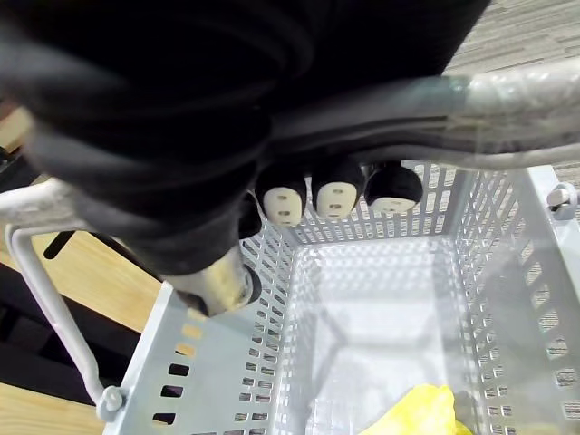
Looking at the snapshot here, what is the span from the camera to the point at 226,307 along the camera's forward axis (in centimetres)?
10.0

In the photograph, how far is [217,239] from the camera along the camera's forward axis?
7.5cm

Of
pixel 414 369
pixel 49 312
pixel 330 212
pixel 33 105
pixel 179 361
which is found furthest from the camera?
pixel 414 369

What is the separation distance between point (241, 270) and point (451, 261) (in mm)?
338

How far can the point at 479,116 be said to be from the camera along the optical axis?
6.4cm

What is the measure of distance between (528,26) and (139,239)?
65.63 inches

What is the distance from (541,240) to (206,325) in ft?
0.791

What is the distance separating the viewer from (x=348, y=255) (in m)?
0.406

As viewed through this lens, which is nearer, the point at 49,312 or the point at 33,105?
the point at 33,105

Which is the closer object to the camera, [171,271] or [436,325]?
[171,271]

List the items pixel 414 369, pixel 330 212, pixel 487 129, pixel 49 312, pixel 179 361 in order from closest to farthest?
pixel 487 129 < pixel 330 212 < pixel 49 312 < pixel 179 361 < pixel 414 369

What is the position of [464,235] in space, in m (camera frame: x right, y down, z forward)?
(0.207, 0.007, 0.312)

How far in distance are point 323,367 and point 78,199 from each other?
347 mm

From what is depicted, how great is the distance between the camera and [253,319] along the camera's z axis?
316mm

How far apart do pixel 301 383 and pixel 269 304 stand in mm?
104

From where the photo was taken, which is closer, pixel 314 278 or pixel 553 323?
pixel 553 323

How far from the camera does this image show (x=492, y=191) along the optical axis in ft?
0.737

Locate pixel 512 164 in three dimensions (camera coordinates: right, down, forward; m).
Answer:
(0.061, -0.017, 0.073)

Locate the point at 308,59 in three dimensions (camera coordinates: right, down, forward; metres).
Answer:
(0.006, -0.040, 0.064)

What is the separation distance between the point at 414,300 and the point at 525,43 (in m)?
1.299

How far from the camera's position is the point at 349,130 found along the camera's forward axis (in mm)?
76

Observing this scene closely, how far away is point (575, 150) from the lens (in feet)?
0.212

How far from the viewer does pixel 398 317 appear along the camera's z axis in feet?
1.104
